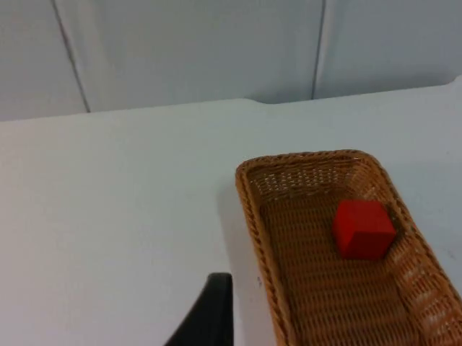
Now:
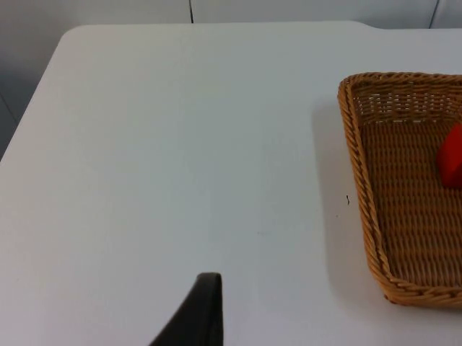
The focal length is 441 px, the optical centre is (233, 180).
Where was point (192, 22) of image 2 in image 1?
[87, 111]
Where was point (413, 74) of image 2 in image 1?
[300, 154]
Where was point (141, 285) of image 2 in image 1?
out of view
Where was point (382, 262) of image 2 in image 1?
out of view
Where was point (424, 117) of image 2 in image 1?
[317, 190]
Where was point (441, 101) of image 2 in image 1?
[329, 175]
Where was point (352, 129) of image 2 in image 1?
[252, 216]
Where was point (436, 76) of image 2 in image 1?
[320, 153]
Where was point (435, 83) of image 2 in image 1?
[320, 160]
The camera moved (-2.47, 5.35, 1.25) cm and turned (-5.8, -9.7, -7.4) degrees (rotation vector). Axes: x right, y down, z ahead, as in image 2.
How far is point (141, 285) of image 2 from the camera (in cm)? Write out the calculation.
Same point in image 1: out of view, so can't triangulate
Estimated depth ~ 43.3 cm
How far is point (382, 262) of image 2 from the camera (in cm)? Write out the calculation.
Same point in image 1: out of view, so can't triangulate
Estimated depth ~ 37.3 cm
